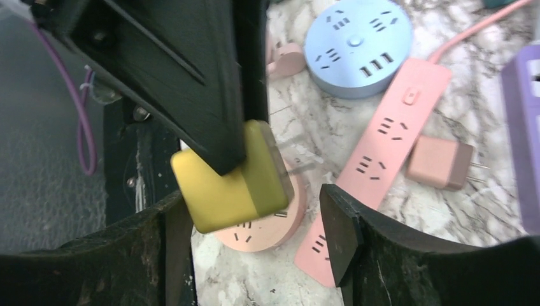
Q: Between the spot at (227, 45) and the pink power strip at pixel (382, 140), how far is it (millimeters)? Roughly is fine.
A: 199
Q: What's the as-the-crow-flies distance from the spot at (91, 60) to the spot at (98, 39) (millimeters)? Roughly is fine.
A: 9
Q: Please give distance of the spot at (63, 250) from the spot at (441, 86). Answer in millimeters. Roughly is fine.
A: 289
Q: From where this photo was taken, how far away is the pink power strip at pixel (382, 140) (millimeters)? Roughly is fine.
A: 256
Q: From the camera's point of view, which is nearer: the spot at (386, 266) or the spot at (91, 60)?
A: spot at (386, 266)
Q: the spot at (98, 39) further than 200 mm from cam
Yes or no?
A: no
